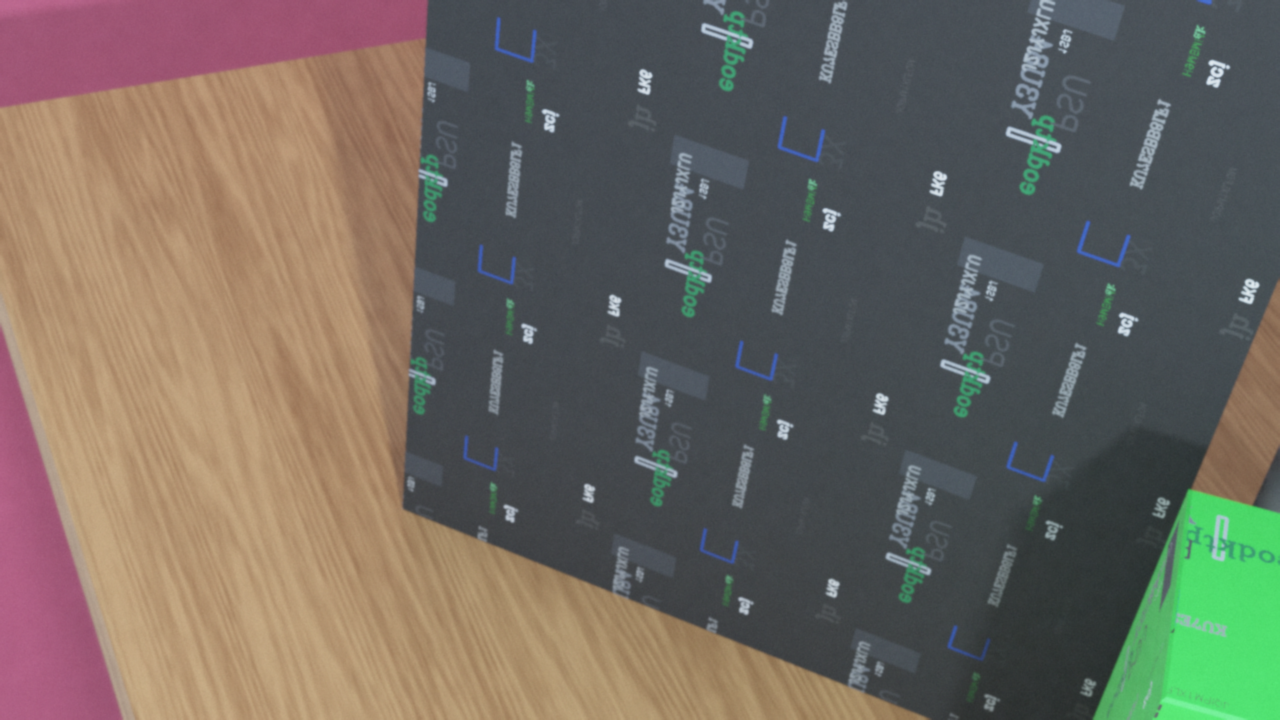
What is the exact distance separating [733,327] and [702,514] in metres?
0.075

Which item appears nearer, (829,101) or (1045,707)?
(829,101)

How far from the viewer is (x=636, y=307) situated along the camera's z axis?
61.0 cm

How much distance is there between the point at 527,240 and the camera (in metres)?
0.610

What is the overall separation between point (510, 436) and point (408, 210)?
16.6 cm

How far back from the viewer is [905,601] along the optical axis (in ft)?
2.106

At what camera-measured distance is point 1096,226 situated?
533 mm

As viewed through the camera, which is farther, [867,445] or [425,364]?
[425,364]

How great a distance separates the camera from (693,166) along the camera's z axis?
570 mm

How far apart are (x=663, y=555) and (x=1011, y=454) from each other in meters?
0.125

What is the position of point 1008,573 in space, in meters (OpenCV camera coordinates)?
(0.100, 0.058, 0.619)

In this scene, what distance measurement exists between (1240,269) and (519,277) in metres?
0.196

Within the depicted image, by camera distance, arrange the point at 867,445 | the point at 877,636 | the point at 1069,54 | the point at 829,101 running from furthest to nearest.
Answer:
the point at 877,636, the point at 867,445, the point at 829,101, the point at 1069,54

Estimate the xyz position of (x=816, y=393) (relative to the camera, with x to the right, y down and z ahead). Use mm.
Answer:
(47, 9, 604)

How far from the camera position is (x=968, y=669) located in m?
0.650

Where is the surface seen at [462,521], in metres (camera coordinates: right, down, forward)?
(-0.054, 0.049, 0.698)

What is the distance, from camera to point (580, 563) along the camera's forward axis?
0.689 meters

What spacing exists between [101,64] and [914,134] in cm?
61.6

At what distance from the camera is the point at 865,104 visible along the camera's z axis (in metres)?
0.537

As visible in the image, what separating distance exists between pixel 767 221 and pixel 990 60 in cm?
8.1

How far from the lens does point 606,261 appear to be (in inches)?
23.75

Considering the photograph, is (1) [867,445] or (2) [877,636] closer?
(1) [867,445]

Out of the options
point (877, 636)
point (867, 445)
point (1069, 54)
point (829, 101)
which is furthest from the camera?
point (877, 636)
